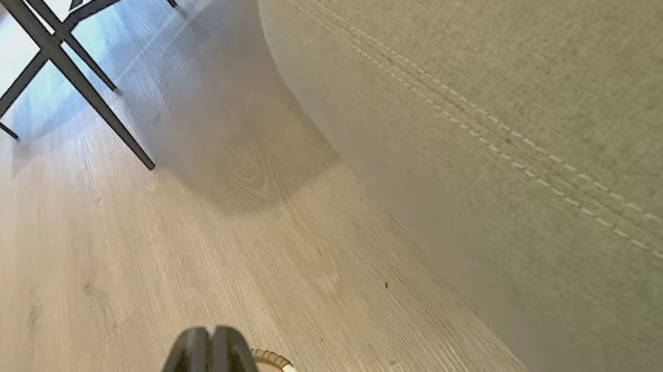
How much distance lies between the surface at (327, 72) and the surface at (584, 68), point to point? 0.19 m
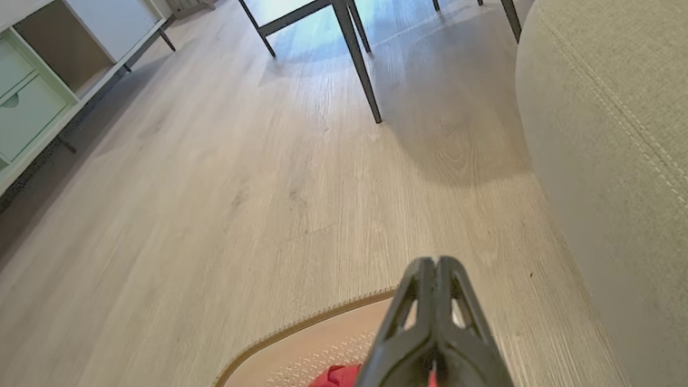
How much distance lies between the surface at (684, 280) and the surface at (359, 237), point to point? 0.63 m
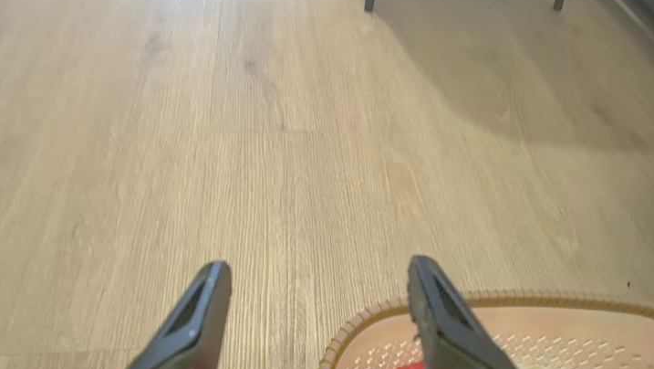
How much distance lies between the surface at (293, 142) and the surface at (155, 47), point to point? 0.32 m
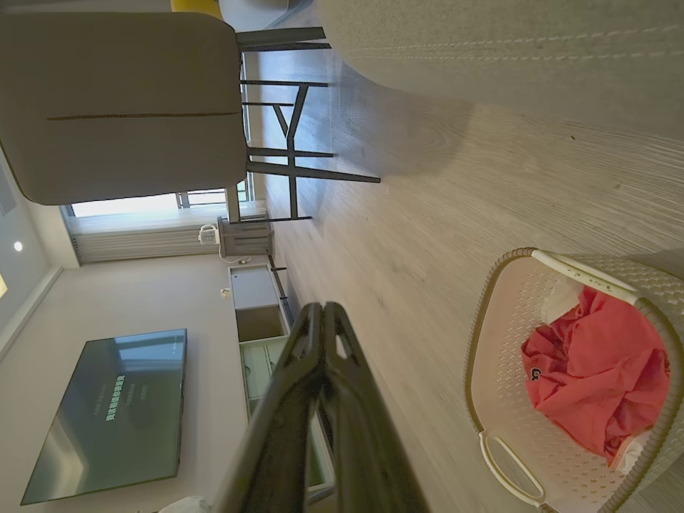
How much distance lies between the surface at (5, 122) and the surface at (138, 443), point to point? 1.78 m
